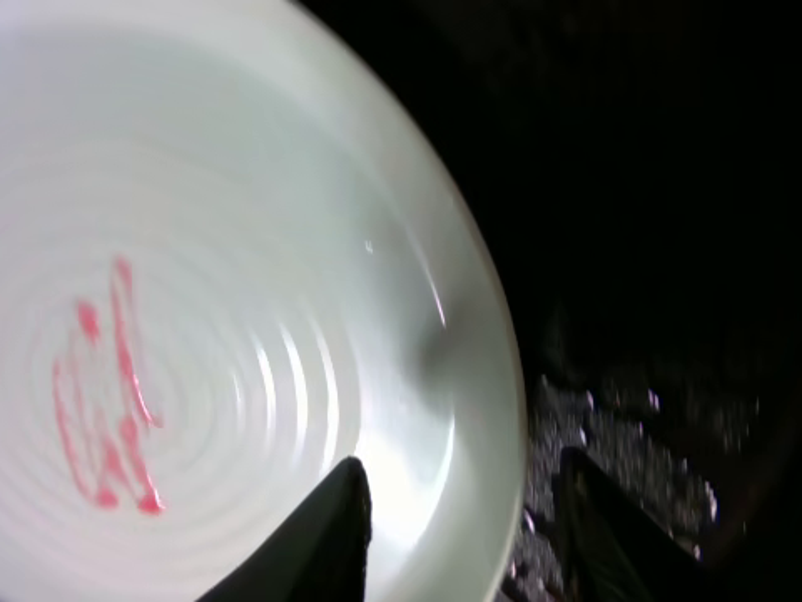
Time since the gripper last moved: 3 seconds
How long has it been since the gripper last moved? It has been 3 seconds since the gripper last moved.
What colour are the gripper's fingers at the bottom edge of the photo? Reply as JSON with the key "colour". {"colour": "black"}
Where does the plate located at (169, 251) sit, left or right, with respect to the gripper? left
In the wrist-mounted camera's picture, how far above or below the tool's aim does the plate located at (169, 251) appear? up by 30 millimeters
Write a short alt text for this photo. Shiny dish with reddish-pink marks near a gripper
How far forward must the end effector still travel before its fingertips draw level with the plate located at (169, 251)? about 42 millimeters
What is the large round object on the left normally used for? Serving or holding food
